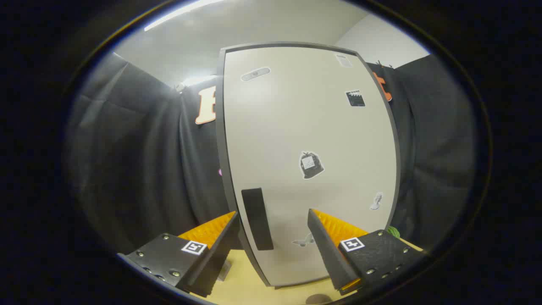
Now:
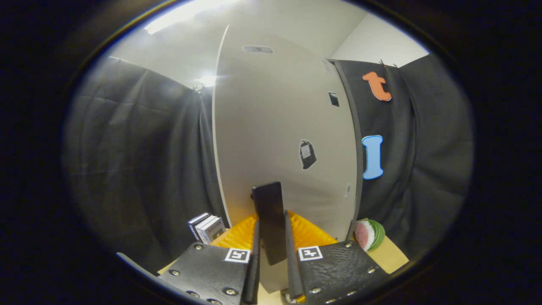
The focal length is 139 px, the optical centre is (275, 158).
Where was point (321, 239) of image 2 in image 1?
on the gripper
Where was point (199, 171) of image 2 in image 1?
[179, 182]
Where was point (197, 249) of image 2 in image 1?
on the gripper
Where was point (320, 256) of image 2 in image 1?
on the gripper
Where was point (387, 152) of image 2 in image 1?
hidden
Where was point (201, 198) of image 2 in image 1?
[184, 213]
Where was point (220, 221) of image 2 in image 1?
hidden
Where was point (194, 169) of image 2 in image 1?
[174, 180]
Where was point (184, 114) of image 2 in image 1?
[162, 116]
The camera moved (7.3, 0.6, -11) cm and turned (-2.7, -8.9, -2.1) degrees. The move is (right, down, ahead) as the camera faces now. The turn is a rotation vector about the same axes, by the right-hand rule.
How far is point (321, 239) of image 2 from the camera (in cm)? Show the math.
In image 1: it moves with the camera, so can't triangulate
Depth ≈ 8.5 cm
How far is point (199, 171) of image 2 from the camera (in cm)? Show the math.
In image 1: (179, 182)
Lens distortion: too large to triangulate
Depth ≈ 91.0 cm
